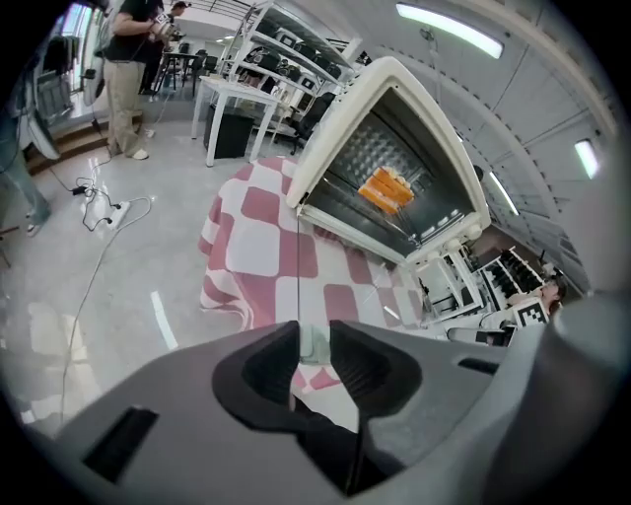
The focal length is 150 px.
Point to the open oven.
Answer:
(394, 167)

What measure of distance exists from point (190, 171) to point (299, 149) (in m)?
1.928

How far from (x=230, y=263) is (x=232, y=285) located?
0.043 meters

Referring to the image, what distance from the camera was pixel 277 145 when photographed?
6.902ft

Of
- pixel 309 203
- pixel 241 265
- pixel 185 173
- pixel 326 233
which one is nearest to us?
pixel 241 265

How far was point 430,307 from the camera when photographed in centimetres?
173.2

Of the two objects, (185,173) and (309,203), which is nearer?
(309,203)

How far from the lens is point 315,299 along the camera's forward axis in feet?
0.668

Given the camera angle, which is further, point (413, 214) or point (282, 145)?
point (282, 145)

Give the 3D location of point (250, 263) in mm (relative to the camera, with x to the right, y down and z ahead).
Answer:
(-81, 18, 182)

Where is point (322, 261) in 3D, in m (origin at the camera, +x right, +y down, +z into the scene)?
(0.015, 0.021, 0.249)

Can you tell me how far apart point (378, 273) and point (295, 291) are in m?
0.212

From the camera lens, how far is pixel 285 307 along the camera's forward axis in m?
0.175

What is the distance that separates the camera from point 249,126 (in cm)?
121.1

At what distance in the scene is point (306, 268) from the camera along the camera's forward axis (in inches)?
8.79

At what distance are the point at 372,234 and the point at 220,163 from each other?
1.690 meters

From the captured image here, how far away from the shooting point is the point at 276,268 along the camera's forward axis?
198 mm

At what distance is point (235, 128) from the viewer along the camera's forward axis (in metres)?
1.124
